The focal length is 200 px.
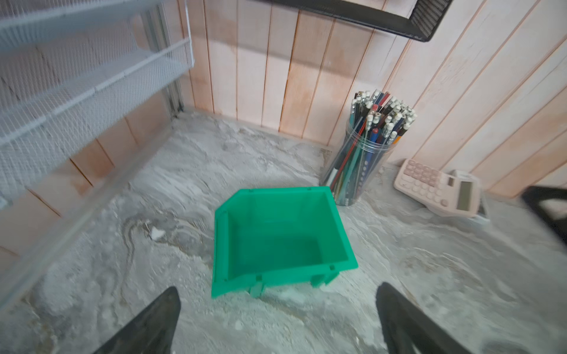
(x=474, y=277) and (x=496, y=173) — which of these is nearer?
(x=474, y=277)

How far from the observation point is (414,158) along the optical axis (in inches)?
18.90

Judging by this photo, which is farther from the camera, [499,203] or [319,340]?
[499,203]

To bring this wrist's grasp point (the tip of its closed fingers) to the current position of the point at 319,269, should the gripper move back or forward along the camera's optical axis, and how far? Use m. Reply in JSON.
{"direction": "forward", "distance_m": 0.150}

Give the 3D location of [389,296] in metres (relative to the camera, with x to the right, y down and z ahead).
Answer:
(0.047, 0.047, 0.086)

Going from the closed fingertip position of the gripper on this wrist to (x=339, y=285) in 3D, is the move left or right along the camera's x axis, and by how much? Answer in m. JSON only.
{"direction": "right", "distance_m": 0.090}

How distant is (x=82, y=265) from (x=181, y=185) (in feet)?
0.567

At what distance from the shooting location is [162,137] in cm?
46.8

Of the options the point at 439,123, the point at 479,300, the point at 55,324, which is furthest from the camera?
the point at 439,123

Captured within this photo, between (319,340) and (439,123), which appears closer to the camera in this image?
(319,340)

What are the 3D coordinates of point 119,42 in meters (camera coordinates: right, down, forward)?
(-0.287, -0.231, 0.356)

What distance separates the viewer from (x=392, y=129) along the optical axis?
27.5cm

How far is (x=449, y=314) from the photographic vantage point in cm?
29.0

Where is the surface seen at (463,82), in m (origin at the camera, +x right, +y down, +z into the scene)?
(0.337, -0.167, 0.362)

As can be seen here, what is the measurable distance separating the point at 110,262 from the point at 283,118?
1.366ft

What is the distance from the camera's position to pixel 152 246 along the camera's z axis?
309mm

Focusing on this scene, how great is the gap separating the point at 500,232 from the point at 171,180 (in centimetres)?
65.7

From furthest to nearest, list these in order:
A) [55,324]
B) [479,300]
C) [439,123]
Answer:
[439,123]
[479,300]
[55,324]

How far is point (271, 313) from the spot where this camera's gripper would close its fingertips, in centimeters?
21.1

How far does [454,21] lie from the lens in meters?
0.314

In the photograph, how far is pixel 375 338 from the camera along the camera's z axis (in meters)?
0.264

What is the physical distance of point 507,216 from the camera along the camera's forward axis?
417mm

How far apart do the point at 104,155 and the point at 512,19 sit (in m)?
0.714

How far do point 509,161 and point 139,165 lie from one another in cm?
79.2

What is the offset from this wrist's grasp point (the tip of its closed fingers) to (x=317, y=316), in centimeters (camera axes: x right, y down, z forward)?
(5.3, 12.6, 17.7)

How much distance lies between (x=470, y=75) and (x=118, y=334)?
53.7 cm

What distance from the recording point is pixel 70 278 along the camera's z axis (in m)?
0.271
